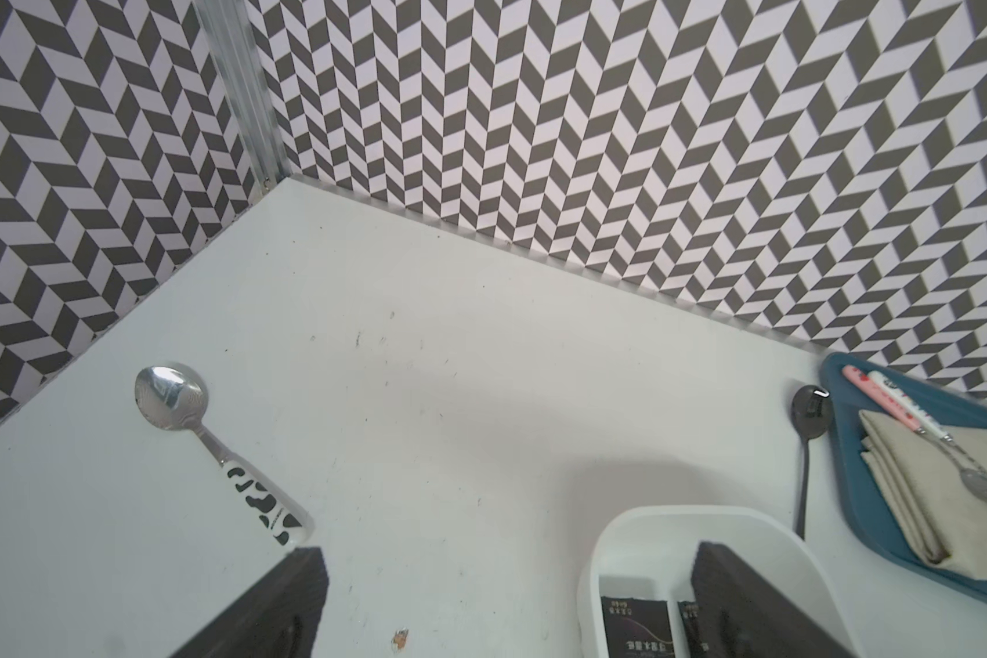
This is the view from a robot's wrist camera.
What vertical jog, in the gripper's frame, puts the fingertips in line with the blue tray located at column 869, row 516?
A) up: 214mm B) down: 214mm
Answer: B
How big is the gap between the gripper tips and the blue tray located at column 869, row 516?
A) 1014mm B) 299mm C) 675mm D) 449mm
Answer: D
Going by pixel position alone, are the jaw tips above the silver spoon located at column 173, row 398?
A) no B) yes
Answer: A
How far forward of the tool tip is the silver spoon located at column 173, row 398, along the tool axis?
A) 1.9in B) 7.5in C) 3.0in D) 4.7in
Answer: B
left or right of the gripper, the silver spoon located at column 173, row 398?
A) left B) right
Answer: A
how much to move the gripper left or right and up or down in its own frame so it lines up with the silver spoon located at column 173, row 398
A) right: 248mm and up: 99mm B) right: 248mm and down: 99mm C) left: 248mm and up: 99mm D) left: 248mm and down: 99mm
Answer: D
